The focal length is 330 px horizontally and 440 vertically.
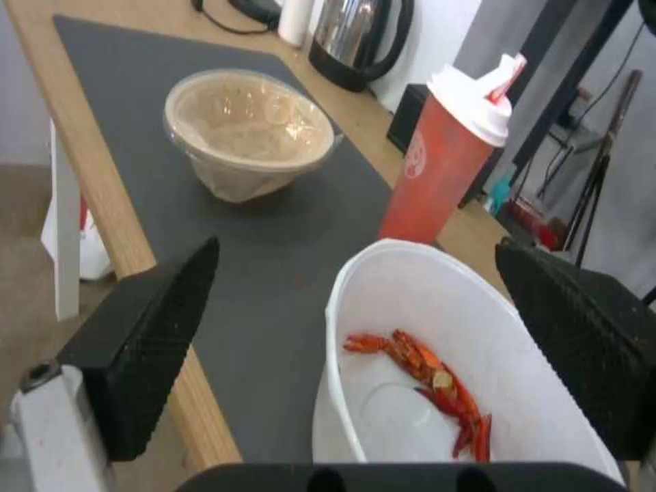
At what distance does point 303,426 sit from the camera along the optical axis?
10.60 inches

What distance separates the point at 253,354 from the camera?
28.8 centimetres

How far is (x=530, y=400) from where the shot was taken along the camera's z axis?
291 mm

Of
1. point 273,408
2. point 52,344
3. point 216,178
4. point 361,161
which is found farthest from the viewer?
point 52,344

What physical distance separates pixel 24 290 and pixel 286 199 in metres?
1.118

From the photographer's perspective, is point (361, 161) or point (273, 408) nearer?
point (273, 408)

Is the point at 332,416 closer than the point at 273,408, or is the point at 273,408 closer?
the point at 332,416

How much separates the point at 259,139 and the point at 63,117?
0.215 meters

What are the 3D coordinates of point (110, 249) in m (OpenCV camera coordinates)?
(-0.199, 0.003, 0.299)

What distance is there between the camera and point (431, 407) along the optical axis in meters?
0.313

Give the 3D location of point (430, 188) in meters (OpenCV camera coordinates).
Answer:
(0.104, -0.043, 0.342)

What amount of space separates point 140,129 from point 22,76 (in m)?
1.163

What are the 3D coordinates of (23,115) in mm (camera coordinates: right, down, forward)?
(-1128, -356, 1213)

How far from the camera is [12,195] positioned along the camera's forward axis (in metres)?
1.228

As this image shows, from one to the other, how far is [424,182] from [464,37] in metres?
0.492

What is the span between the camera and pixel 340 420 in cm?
17.7

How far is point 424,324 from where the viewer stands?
33.5 cm

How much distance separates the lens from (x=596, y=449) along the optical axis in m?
0.249

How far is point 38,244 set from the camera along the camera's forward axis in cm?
115.8

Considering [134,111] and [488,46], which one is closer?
[134,111]

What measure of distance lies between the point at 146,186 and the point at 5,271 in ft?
3.660

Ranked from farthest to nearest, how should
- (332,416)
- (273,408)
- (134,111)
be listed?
(134,111), (273,408), (332,416)

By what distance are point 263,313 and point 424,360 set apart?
160 mm
